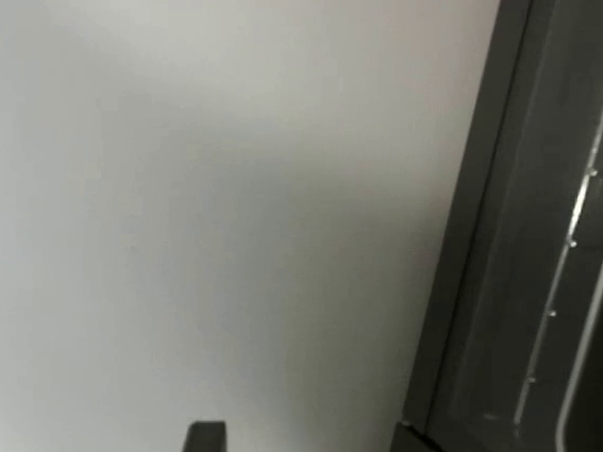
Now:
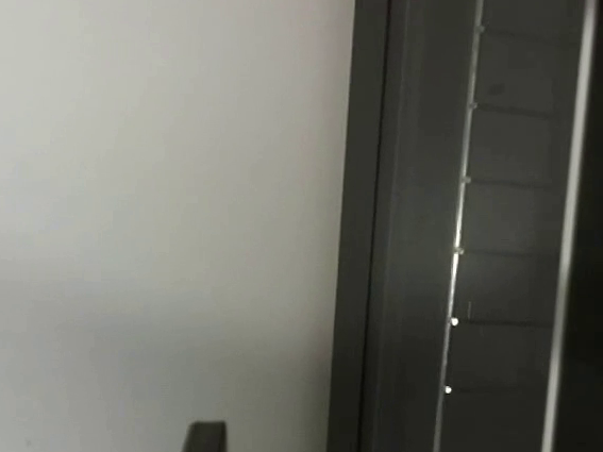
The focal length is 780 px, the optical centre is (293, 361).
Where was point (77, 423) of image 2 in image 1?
[183, 243]
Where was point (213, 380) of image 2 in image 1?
[322, 225]
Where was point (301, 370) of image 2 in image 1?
[412, 232]
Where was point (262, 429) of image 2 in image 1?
[362, 285]
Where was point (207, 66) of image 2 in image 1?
out of view
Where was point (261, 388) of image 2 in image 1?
[368, 243]
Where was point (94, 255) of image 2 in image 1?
[228, 72]
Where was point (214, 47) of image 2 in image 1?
out of view
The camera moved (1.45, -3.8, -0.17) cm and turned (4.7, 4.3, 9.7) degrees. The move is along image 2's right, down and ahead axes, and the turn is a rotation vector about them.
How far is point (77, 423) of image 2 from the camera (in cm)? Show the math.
In image 1: (183, 243)
Lens distortion: small
With the camera's turn undone = (183, 243) rotated by (-4.7, -4.3, -9.7) degrees = (111, 332)
Shift in y = 332 - 423 = -91 px
Pixels from centre = 332 - 361 = -29 px
Depth = (focal length · move down - pixels from centre · move ahead) / shift = (780 · (-3.8) - (-29) · (-0.17)) / (-91) = (-2964 - 4.93) / (-91) = -2968.93 / (-91) = 32.6 cm
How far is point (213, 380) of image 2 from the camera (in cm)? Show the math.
In image 1: (322, 225)
Lens distortion: small
With the camera's turn undone = (322, 225) rotated by (-4.7, -4.3, -9.7) degrees = (246, 292)
Shift in y = 292 - 380 = -88 px
Pixels from centre = 292 - 361 = -69 px
Depth = (focal length · move down - pixels from centre · move ahead) / shift = (780 · (-3.8) - (-69) · (-0.17)) / (-88) = (-2964 - 11.73) / (-88) = -2975.73 / (-88) = 33.8 cm
